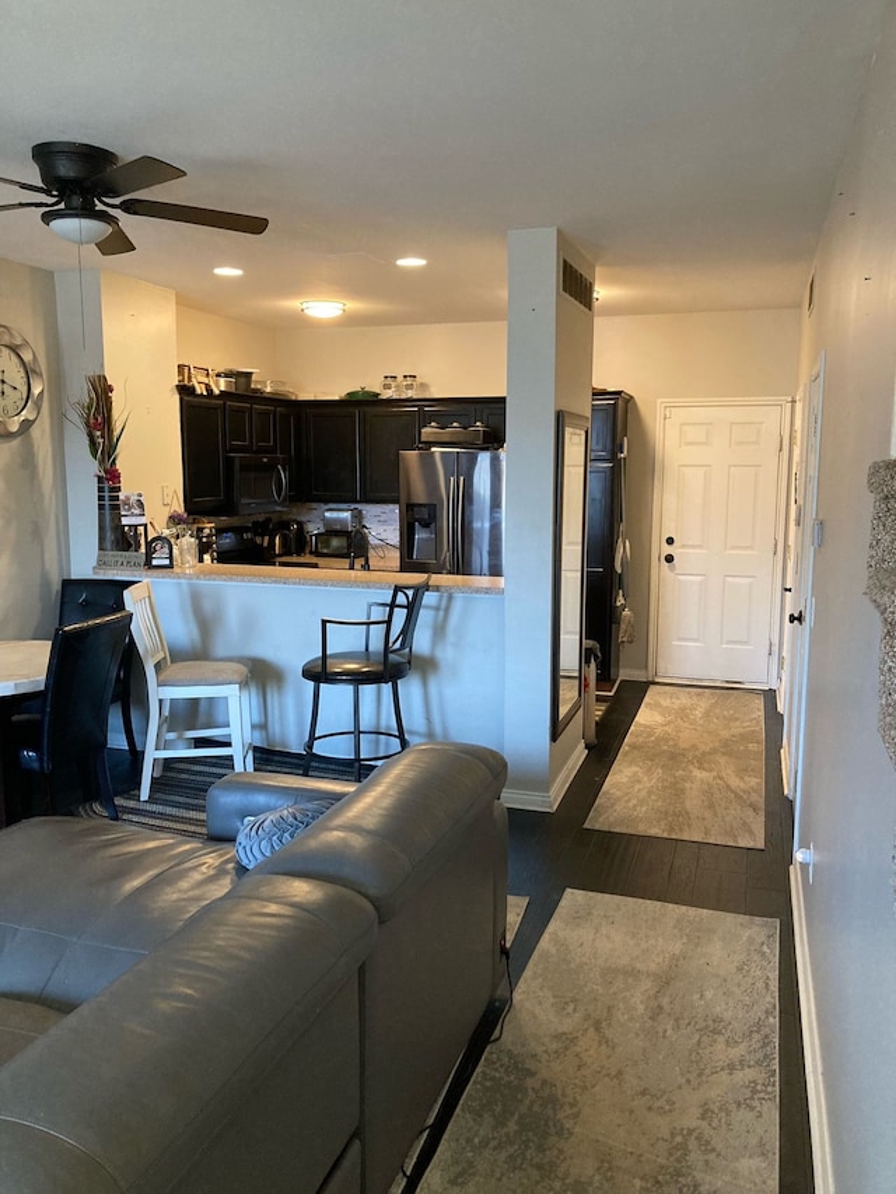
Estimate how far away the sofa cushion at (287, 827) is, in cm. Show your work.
Endpoints: (237, 865), (331, 799)
Real span ~ 28.0 cm
Span in pixels = sqrt((331 - 237)**2 + (865 - 799)**2) = 115 px
Focal length ~ 910 px
Depth = focal length * real span / span in pixels = 910 * 28.0 / 115 = 221.6 cm
